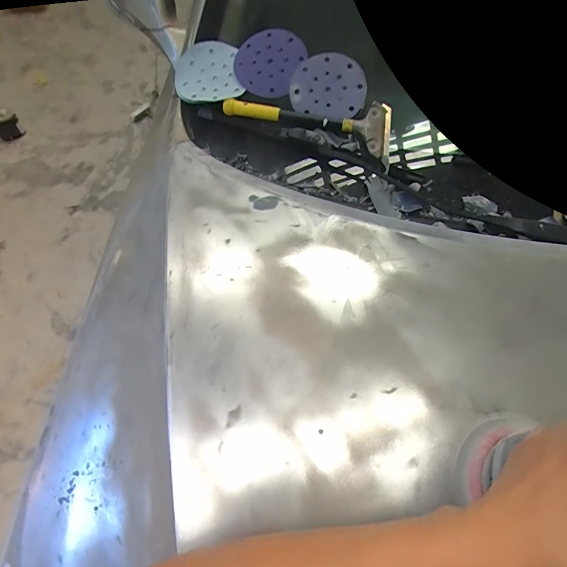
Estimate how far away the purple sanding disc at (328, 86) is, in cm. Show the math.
Edges: (289, 86), (367, 86)
Real size ≈ 14.7 cm
Size in pixels = 367 − 289 = 78 px
Focal length ≈ 330 px
Depth = focal length × real size / size in pixels = 330 × 14.7 / 78 = 62.2 cm
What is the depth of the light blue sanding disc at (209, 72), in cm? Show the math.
Edges: (175, 89), (245, 89)
Real size ≈ 13.6 cm
Size in pixels = 245 − 175 = 70 px
Depth = focal length × real size / size in pixels = 330 × 13.6 / 70 = 64.1 cm
